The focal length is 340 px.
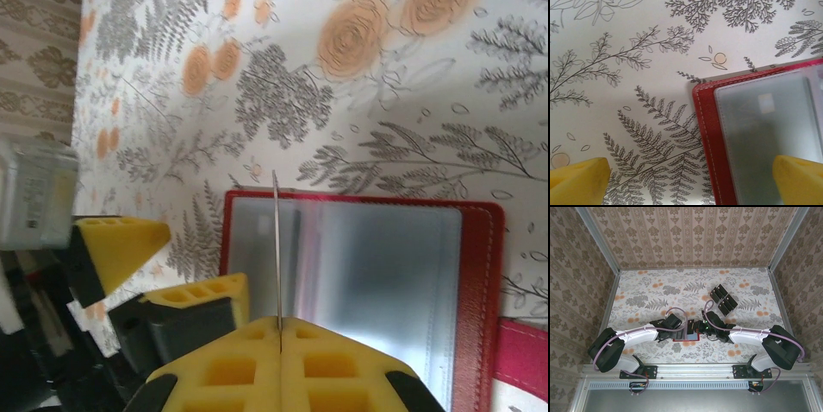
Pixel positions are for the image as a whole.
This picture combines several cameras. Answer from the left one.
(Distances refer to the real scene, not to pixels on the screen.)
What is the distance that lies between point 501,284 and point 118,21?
46.8 cm

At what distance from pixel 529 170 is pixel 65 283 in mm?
208

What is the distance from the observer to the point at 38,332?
13.7 centimetres

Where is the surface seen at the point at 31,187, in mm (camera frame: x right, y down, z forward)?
(-94, -7, 130)

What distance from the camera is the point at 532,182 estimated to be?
114 mm

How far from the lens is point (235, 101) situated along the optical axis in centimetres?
23.3

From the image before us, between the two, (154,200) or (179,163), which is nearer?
(179,163)

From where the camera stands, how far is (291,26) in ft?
0.65

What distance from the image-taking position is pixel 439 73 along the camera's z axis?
0.448 ft

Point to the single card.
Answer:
[276,249]

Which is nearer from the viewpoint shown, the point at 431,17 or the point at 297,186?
the point at 431,17

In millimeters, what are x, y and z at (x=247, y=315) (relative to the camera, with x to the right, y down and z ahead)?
(-13, 56, 172)

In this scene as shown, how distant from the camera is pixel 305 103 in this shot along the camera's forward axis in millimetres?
188

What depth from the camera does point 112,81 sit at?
0.41 meters

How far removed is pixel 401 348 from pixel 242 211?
0.12 meters

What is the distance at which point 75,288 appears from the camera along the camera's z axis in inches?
8.63

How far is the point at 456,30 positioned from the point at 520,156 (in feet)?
0.19

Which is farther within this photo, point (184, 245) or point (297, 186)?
point (184, 245)

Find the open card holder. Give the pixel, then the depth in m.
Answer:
[494, 283], 0.120 m
